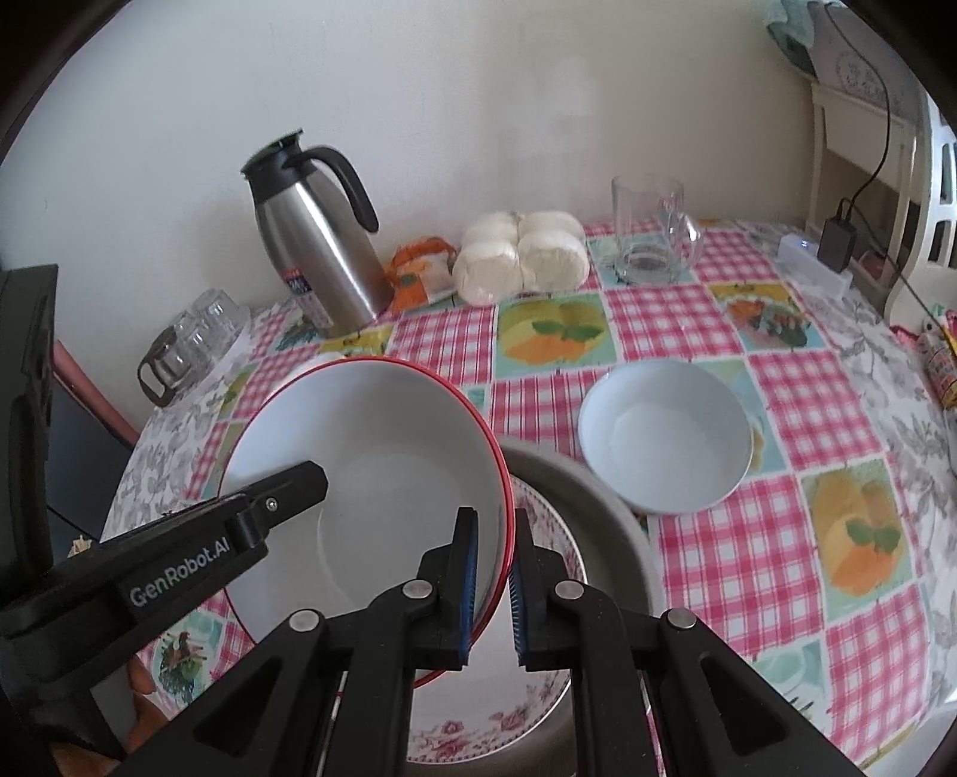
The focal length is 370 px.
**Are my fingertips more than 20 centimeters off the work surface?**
no

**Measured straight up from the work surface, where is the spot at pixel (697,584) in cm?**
0.0

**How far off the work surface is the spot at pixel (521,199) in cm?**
4.0

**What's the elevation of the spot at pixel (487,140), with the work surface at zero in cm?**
14.9

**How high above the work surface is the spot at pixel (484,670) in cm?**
3.8

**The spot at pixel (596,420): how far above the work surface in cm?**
4.2

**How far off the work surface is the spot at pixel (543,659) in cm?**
16.4

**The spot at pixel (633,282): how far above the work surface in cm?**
0.0

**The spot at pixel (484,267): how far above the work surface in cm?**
5.3

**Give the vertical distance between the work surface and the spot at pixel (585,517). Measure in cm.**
5.1

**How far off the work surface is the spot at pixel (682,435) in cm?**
2.6

